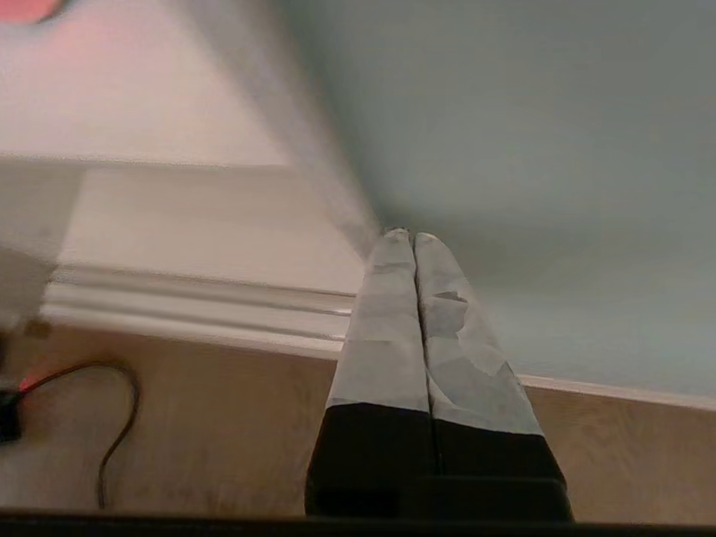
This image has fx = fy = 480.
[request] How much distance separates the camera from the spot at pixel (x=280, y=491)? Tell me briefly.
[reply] I'd estimate 32.2 inches.
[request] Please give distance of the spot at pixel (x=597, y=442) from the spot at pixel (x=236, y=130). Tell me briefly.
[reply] They're about 28.7 inches apart.
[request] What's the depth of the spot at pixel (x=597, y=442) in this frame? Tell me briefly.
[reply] 29.8 inches, roughly.
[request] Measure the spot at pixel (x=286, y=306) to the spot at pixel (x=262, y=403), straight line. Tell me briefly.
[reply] Close to 7.4 inches.
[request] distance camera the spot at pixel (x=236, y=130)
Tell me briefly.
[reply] Close to 14.4 inches.
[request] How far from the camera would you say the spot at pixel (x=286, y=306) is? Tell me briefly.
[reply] It's roughly 32.7 inches from the lens.
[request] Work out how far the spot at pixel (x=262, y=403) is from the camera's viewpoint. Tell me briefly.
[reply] Somewhere near 34.2 inches.
